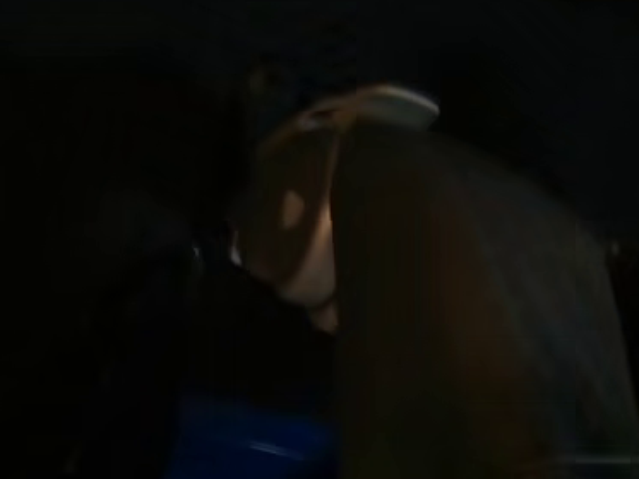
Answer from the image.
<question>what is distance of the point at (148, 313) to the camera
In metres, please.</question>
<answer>0.088 metres.</answer>
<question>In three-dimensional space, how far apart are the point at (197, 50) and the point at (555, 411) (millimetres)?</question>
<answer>494 millimetres.</answer>
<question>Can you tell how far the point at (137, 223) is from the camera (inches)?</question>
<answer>21.9 inches.</answer>
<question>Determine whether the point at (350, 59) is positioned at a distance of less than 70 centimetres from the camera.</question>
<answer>Yes.</answer>
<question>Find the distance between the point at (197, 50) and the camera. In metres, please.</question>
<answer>0.558 metres.</answer>
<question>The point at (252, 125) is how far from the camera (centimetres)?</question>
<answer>55.5 centimetres.</answer>
